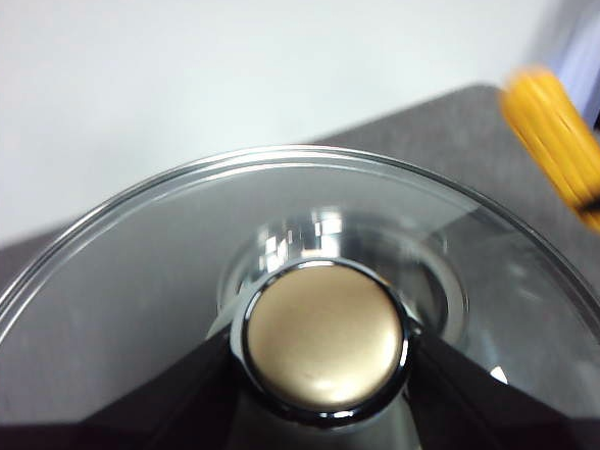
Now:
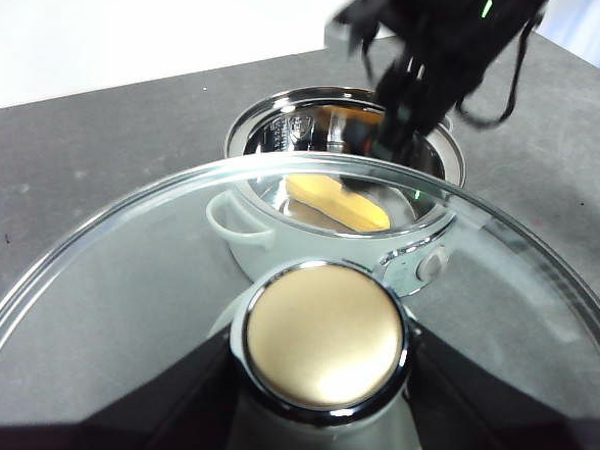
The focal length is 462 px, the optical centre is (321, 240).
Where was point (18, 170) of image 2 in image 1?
hidden
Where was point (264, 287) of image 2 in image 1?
moved
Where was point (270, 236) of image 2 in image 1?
hidden
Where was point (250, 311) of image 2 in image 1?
moved
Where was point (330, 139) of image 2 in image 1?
hidden
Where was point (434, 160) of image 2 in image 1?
[438, 287]
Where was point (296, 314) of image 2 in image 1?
moved
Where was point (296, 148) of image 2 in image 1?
hidden
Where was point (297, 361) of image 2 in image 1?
moved
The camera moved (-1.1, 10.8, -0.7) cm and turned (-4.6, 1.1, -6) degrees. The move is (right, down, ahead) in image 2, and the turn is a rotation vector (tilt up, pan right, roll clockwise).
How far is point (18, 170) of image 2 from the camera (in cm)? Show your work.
In image 1: hidden, so can't triangulate
Depth by eye: about 61.0 cm
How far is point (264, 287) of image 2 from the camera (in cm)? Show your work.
In image 1: it moved, so can't triangulate
Depth by eye: about 10.9 cm
